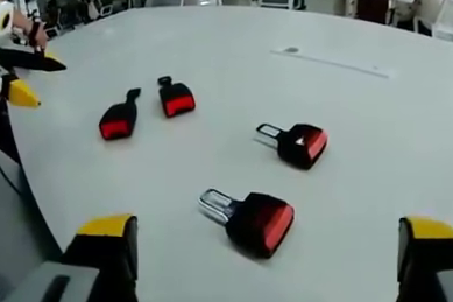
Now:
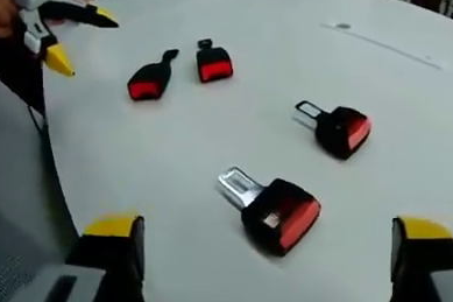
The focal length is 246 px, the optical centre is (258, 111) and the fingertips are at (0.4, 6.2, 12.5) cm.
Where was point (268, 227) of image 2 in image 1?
[252, 234]
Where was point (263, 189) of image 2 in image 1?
[240, 203]
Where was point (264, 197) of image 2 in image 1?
[243, 210]
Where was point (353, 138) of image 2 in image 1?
[312, 149]
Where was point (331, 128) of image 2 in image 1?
[291, 144]
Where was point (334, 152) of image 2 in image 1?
[297, 164]
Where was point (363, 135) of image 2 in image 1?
[321, 146]
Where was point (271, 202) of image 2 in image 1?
[250, 213]
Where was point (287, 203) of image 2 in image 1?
[264, 211]
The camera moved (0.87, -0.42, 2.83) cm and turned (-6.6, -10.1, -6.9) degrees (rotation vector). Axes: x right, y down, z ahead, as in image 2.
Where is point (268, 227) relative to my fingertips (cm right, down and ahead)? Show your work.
Same point in image 1: (252, 234)
Lens distortion: too large to triangulate
Estimated depth ≈ 16.0 cm
Right of the camera ≈ 0.7 cm
Down from the camera ≈ 8.2 cm
Offset = (right, down, depth) - fingertips = (0.7, 8.2, 16.0) - (0.4, 6.2, 12.5) = (0.3, 2.0, 3.5) cm
Between the fingers? no
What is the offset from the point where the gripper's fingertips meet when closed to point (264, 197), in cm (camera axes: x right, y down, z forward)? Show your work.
Same point in image 1: (243, 210)
Lens distortion: too large to triangulate
Estimated depth ≈ 17.9 cm
Right of the camera ≈ 0.5 cm
Down from the camera ≈ 6.5 cm
Offset = (right, down, depth) - fingertips = (0.5, 6.5, 17.9) - (0.4, 6.2, 12.5) = (0.1, 0.3, 5.4) cm
Between the fingers? no
